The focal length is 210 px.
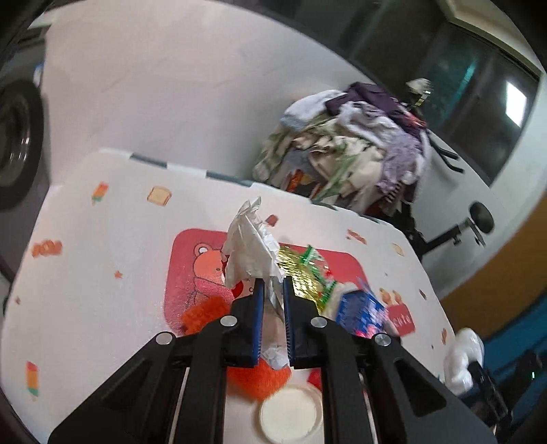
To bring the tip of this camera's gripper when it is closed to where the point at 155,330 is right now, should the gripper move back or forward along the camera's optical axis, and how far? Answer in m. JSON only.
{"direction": "forward", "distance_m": 0.065}

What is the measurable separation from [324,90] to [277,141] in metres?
0.421

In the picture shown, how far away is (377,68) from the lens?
3.713 ft

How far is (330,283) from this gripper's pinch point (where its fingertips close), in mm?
212

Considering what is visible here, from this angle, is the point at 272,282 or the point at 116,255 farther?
the point at 116,255

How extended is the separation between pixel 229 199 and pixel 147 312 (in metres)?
0.266

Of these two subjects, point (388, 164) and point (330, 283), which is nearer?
point (330, 283)

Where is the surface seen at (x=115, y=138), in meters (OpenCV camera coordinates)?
(-0.753, -0.424, 0.739)

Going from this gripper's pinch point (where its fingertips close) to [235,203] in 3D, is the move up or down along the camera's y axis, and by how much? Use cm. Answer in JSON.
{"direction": "up", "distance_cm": 8.2}

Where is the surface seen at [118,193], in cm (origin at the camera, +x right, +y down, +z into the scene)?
(-26.8, -5.8, 29.2)

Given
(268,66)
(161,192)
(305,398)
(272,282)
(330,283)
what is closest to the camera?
(272,282)

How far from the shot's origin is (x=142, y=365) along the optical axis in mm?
48

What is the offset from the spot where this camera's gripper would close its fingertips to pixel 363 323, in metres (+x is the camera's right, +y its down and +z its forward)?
(0.108, 0.079, 0.082)

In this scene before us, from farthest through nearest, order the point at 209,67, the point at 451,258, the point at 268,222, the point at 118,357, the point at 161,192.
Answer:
the point at 451,258 > the point at 209,67 > the point at 268,222 > the point at 161,192 > the point at 118,357

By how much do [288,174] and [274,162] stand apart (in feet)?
0.422

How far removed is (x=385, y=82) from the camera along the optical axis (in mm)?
1233

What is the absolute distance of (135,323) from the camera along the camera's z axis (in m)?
0.188

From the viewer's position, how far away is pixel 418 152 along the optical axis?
72.0 cm

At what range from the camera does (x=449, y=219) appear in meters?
1.050

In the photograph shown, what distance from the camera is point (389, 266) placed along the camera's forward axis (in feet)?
1.603

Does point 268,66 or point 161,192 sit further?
point 268,66

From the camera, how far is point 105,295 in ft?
0.616

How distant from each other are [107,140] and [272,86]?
33.69 inches

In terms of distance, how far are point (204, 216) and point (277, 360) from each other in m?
0.284

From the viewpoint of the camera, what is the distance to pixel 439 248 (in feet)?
3.647

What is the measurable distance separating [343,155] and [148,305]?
2.575 feet

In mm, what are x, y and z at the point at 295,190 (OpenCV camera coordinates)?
(108, -169, 964)
